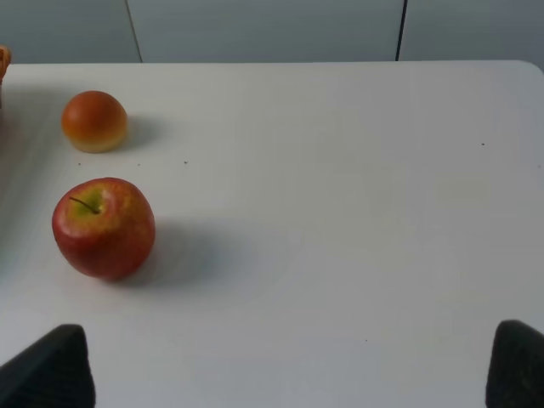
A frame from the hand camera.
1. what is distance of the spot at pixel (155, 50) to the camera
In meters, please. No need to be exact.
around 0.77 m
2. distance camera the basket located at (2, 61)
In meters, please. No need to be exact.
around 0.55 m
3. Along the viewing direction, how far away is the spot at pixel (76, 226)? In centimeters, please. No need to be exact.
around 40 cm
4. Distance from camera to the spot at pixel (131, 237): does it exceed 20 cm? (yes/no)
yes
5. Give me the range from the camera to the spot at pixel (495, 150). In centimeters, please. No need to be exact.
around 53 cm
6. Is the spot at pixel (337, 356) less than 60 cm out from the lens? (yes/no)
yes
